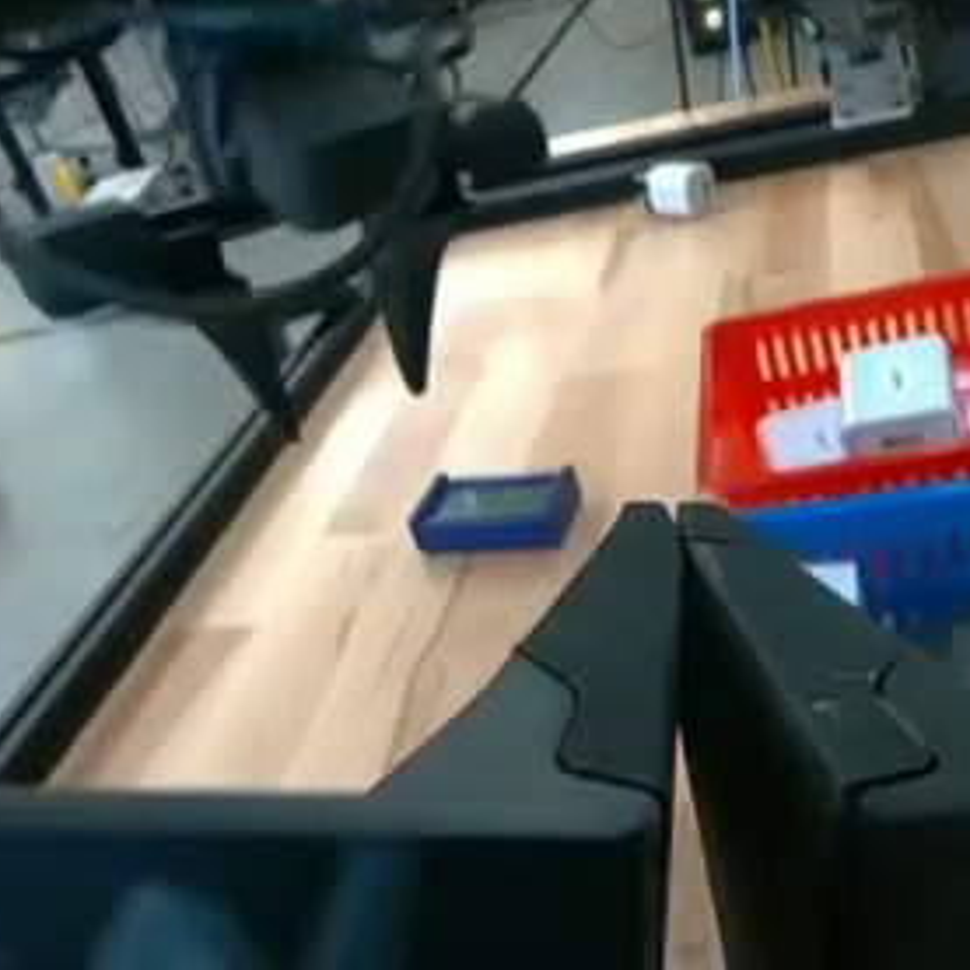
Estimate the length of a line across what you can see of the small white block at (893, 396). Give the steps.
Physical size: about 3.5 cm
Endpoints: (840, 404), (951, 388)
Size in pixels = sqrt((951 - 840)^2 + (404 - 388)^2) = 112 px
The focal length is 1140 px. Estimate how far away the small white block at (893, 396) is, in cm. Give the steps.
Distance = focal length * physical size / size in pixels = 1140 * 3.5 / 112 = 35.6 cm
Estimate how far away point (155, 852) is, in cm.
3.5
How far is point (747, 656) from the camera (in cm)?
7.6
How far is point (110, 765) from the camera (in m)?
0.39
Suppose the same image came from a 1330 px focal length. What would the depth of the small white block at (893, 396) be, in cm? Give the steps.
Distance = focal length * physical size / size in pixels = 1330 * 3.5 / 112 = 41.6 cm
